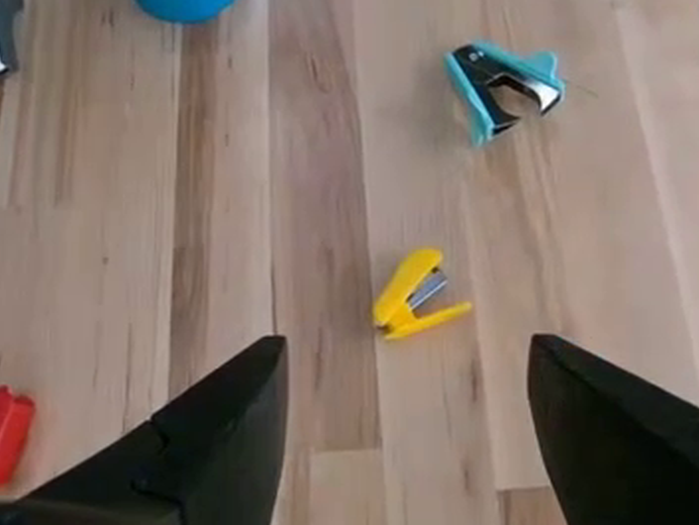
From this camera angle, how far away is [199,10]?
323 mm

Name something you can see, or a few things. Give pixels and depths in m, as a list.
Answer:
- yellow stapler [418, 296]: 0.269 m

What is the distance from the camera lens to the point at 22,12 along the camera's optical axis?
1.096 feet

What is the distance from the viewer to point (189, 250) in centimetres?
29.1

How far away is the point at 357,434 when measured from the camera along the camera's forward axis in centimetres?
26.5

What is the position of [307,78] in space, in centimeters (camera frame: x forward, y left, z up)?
(31.8, 2.1, 9.2)

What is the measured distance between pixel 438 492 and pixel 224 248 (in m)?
0.14

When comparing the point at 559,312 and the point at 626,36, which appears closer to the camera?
the point at 559,312

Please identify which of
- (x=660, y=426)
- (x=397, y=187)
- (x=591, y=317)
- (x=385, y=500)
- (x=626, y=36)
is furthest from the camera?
(x=626, y=36)

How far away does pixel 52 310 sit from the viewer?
284 mm

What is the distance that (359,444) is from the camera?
26.3 cm

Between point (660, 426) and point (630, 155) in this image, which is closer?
point (660, 426)

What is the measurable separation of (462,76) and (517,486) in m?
0.18

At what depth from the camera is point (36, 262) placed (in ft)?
0.96

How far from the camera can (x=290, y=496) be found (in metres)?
0.26

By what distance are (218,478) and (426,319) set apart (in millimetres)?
203

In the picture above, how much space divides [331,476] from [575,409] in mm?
188

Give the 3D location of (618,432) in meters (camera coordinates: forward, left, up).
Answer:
(0.076, -0.032, -0.020)
